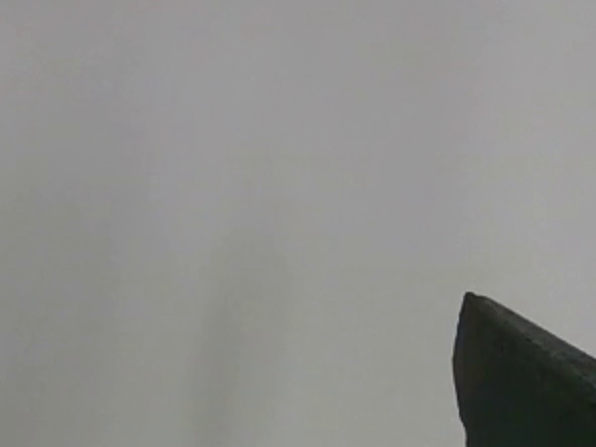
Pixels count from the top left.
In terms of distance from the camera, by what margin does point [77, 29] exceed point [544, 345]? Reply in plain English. Depth-wise, point [77, 29] exceeds point [544, 345] by 24.0 cm.
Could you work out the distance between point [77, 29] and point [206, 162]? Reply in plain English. A string stretched from point [77, 29] to point [206, 162] would measure 7.9 cm.
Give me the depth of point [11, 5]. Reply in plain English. The camera is separated from point [11, 5] by 35.0 cm.
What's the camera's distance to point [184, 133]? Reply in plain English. In camera coordinates, point [184, 133] has a depth of 37.1 cm.
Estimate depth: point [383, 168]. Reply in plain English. Seen from the camera, point [383, 168] lies at a depth of 41.6 cm.
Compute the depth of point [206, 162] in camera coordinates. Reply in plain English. Point [206, 162] has a depth from the camera of 37.3 cm.
